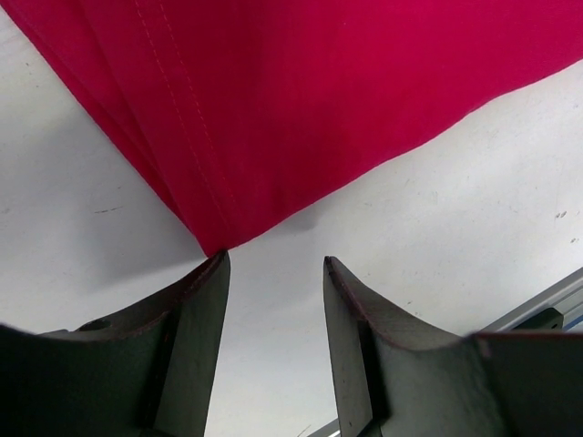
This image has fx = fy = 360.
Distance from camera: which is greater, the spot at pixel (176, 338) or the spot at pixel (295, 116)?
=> spot at pixel (295, 116)
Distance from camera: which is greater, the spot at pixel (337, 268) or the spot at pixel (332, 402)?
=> spot at pixel (332, 402)
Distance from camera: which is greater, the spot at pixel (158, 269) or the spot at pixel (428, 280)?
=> spot at pixel (428, 280)
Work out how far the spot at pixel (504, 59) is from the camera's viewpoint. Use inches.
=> 5.8
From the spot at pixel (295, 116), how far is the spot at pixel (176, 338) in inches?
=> 3.4
